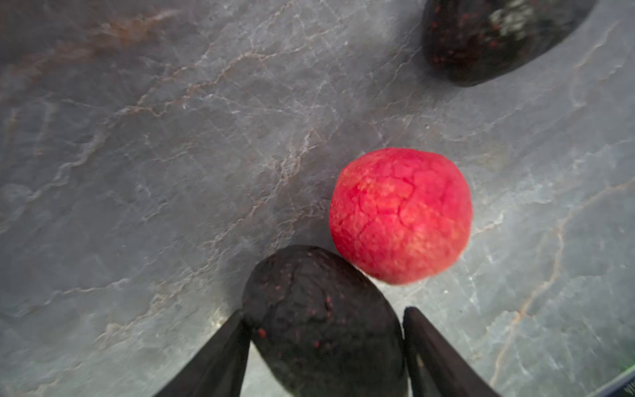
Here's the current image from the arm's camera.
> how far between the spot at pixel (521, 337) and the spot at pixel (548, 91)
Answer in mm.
154 millimeters
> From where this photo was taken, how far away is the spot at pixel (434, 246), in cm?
7.6 centimeters
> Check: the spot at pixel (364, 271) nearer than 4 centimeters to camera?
no
